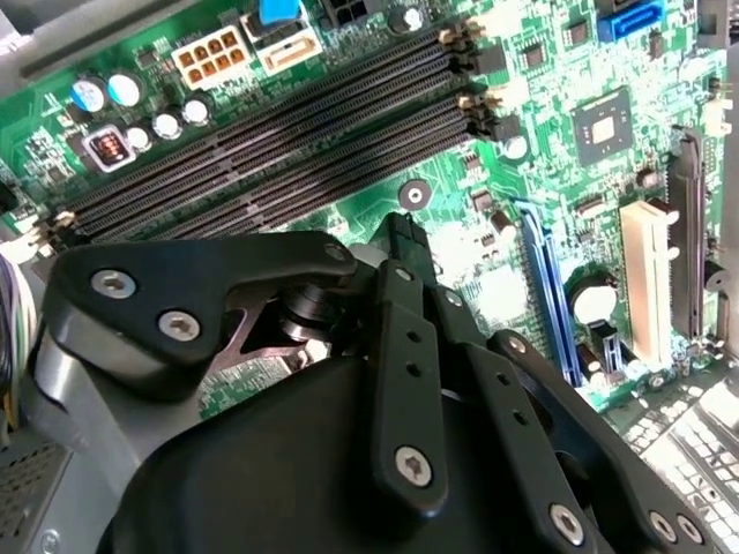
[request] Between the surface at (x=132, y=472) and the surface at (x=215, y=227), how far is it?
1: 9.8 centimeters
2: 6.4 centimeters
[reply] 1
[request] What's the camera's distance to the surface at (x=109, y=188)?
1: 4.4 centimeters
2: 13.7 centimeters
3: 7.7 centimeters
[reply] 2
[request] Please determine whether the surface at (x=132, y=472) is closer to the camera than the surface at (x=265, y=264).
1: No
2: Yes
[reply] 2
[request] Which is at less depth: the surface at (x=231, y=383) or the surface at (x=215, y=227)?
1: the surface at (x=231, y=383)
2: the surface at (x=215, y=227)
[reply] 2
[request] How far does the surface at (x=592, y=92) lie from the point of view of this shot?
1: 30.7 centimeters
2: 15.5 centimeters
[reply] 2
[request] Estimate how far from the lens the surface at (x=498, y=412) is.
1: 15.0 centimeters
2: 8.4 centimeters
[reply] 2
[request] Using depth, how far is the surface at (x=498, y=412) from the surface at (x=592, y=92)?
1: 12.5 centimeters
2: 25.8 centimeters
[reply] 1
